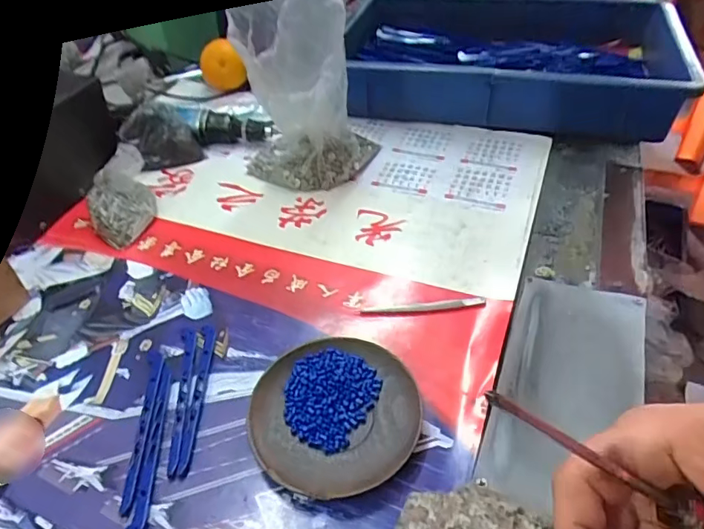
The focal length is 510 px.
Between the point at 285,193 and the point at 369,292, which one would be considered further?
the point at 285,193

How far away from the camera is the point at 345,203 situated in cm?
53.9

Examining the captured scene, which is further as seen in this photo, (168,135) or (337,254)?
(168,135)

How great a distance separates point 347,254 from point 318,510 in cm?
23.3

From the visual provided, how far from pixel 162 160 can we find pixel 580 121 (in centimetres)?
48.2

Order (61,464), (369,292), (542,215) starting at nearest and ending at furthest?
(61,464)
(369,292)
(542,215)

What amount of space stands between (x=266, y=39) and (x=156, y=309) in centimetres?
26.7

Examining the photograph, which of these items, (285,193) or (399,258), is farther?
(285,193)

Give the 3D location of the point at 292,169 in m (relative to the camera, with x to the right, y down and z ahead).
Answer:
(-0.064, -0.104, 0.561)

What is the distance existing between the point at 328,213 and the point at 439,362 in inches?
8.28

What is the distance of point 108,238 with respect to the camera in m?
0.505

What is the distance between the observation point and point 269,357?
1.314 feet

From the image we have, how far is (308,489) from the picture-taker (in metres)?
0.312

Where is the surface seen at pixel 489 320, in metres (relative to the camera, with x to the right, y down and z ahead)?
(0.110, 0.045, 0.410)

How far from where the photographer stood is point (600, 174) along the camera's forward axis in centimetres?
55.8

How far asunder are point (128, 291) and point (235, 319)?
10.9 cm

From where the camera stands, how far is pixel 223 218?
0.538 m

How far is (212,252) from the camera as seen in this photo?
0.495m

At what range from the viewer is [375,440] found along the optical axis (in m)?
0.339

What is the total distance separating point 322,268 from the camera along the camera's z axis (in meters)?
0.471

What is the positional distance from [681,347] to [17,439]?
122.9 cm

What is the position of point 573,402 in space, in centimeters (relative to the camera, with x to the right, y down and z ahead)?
(15.1, 9.4, 35.1)

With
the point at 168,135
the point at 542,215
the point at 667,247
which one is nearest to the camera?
the point at 542,215
